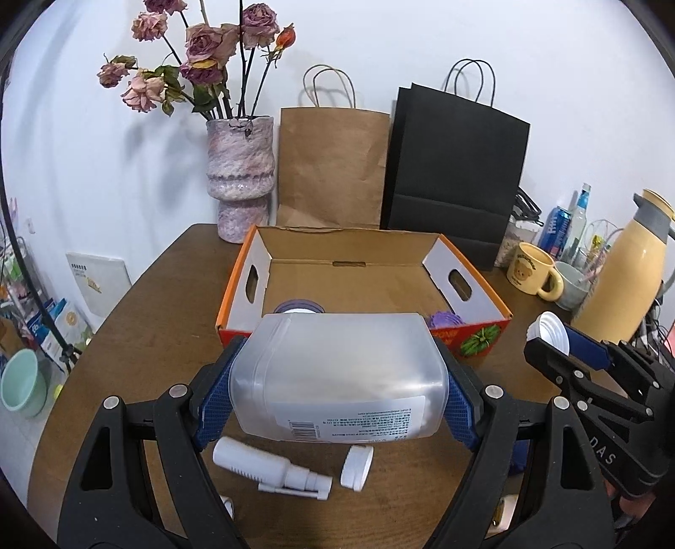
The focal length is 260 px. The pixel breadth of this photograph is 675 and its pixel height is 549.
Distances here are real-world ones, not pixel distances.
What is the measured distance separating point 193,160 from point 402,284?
20.04 inches

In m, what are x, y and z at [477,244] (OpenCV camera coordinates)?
(0.278, -0.047, 0.456)

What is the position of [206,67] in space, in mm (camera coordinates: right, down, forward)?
(-167, -260, 230)

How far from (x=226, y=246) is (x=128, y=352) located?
0.908 feet

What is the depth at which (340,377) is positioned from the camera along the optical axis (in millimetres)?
84

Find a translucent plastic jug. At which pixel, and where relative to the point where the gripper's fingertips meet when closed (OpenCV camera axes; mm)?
(337,376), offset (1, 3, -46)

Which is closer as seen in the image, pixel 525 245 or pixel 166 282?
pixel 166 282

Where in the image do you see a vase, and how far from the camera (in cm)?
(239, 177), 39.2 cm

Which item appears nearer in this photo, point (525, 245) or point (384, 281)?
point (384, 281)

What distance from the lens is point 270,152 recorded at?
1.373 ft

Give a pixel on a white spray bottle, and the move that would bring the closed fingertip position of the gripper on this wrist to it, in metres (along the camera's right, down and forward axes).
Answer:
(269, 465), offset (-0.050, 0.113, 0.019)

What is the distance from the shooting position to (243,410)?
79 millimetres

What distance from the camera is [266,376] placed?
3.25 inches

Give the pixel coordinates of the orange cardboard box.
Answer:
[485,291]

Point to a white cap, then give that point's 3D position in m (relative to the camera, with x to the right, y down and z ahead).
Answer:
(356, 462), at (0.015, 0.142, 0.151)

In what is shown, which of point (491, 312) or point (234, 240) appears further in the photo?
point (234, 240)

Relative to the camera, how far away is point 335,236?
16.43 inches

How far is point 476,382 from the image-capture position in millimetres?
72

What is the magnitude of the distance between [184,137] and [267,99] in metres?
0.209

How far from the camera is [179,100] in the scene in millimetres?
299

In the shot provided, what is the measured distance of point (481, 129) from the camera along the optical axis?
34.8cm
